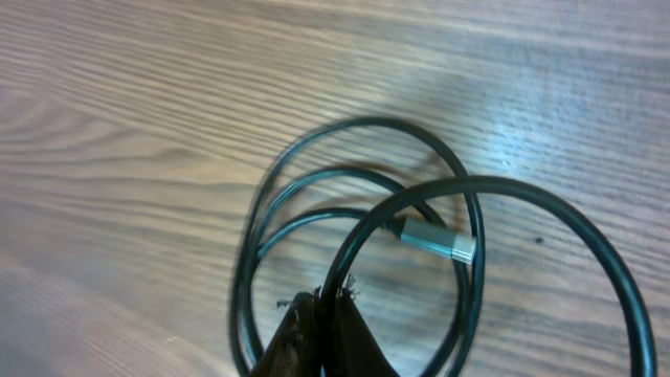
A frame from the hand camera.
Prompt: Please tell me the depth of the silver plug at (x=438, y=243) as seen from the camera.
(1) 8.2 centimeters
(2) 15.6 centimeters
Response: 2

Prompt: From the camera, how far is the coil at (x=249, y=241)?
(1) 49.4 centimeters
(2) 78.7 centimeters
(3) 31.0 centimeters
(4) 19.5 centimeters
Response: 4

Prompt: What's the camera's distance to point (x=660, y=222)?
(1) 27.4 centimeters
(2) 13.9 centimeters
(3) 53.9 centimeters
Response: 2

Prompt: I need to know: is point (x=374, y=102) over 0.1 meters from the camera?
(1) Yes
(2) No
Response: 1

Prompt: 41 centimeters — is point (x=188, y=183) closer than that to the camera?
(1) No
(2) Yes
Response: 2

